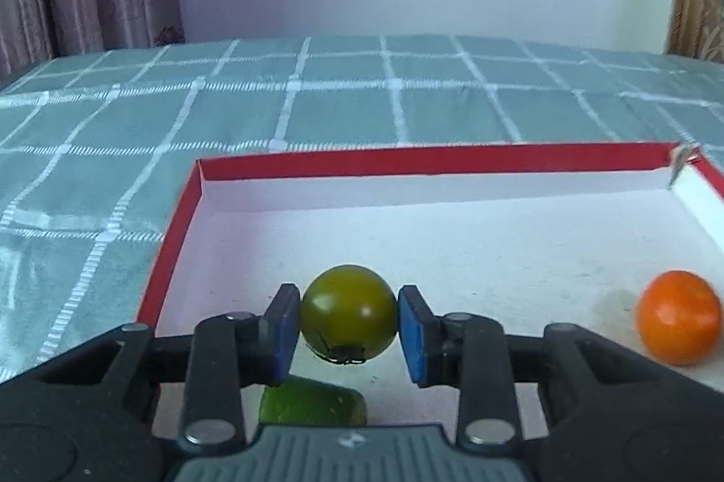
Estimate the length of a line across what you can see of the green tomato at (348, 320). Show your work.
Real size ~ 3.1 cm
Edges: (348, 264), (348, 363)
Size in the image = 363 - 264 = 99 px
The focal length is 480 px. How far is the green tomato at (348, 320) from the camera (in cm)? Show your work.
Distance = focal length * real size / size in the image = 480 * 3.1 / 99 = 15.0 cm
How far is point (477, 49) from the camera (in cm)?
53.9
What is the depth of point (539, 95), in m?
0.425
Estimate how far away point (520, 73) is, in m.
0.474
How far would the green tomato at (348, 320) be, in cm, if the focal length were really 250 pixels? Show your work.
Distance = focal length * real size / size in the image = 250 * 3.1 / 99 = 7.8 cm
